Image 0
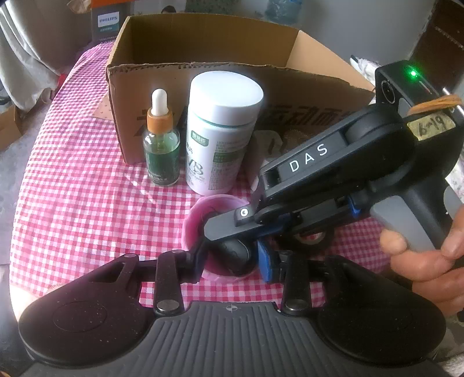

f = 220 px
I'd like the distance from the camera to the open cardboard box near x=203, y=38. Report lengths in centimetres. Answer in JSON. {"estimate_cm": 28.0}
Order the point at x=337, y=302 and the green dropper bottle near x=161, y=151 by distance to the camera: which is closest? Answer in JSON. {"estimate": "point at x=337, y=302"}
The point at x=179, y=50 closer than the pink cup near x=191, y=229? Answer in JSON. {"estimate": false}
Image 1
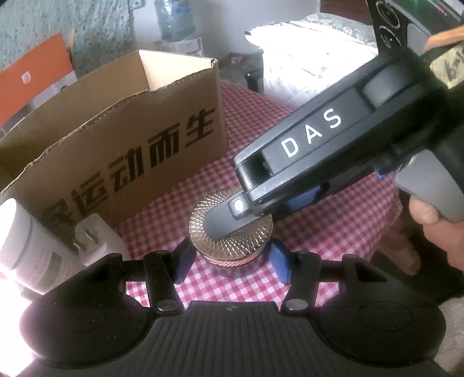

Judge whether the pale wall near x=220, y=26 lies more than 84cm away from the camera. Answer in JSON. {"estimate": true}
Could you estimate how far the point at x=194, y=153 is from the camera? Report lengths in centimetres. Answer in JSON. {"estimate_cm": 20.7}
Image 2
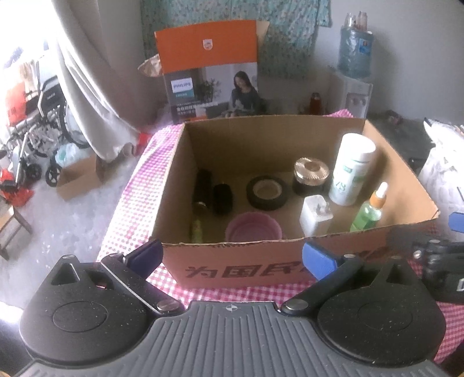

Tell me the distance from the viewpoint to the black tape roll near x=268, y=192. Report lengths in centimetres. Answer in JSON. {"estimate_cm": 32.3}
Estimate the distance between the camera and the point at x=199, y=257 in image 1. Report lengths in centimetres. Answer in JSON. {"estimate_cm": 16.6}
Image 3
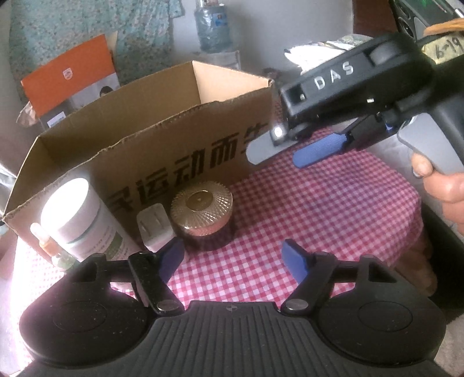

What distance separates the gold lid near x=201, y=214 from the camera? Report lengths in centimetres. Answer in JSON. {"estimate_cm": 17.4}
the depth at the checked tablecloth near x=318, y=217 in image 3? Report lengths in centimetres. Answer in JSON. {"estimate_cm": 20.3}
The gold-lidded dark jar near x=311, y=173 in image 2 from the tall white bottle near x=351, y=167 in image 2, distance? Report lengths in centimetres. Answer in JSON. {"estimate_cm": 6.3}
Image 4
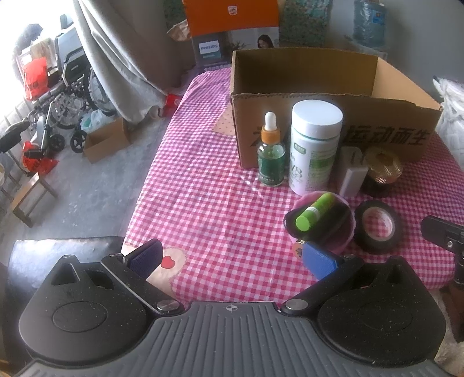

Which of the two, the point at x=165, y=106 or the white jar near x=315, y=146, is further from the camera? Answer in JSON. {"estimate": "point at x=165, y=106"}
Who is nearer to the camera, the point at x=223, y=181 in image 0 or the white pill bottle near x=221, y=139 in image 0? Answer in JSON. {"estimate": "white pill bottle near x=221, y=139 in image 0"}
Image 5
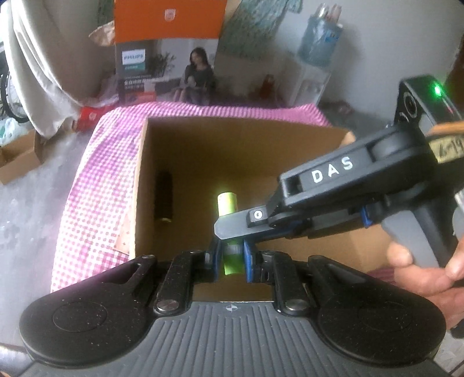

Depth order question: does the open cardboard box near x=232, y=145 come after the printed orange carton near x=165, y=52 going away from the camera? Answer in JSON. {"estimate": false}
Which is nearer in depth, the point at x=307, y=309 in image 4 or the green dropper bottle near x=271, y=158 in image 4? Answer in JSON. {"estimate": "point at x=307, y=309 in image 4"}
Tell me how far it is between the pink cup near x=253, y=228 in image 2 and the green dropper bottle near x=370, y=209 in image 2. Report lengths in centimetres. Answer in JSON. {"estimate_cm": 15.1}
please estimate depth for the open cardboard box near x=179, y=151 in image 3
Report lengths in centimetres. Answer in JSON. {"estimate_cm": 18.2}
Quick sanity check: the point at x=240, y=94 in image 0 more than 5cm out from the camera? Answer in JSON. {"estimate": true}
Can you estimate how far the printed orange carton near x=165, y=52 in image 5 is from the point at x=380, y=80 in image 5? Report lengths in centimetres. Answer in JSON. {"estimate_cm": 187.5}
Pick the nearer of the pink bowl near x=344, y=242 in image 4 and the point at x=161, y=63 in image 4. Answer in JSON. {"estimate": "pink bowl near x=344, y=242 in image 4"}
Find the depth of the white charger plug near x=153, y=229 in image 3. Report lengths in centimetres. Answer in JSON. {"estimate_cm": 16.4}
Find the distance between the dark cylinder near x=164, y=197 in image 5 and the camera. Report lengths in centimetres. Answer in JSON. {"estimate_cm": 26.3}
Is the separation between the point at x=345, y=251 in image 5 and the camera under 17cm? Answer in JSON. {"estimate": false}
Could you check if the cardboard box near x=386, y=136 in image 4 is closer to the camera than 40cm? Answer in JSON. {"estimate": true}
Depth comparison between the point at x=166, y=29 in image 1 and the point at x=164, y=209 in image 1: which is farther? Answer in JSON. {"estimate": "point at x=166, y=29 in image 1"}
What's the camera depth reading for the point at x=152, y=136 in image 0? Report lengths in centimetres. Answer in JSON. {"estimate_cm": 15.4}
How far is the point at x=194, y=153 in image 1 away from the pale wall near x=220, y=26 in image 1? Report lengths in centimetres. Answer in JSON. {"estimate_cm": 184.6}
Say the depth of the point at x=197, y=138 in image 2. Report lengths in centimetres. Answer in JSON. {"estimate_cm": 32.1}
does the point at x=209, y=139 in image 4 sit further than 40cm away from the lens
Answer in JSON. {"estimate": false}
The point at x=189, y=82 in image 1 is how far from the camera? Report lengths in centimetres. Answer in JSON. {"estimate_cm": 15.4}
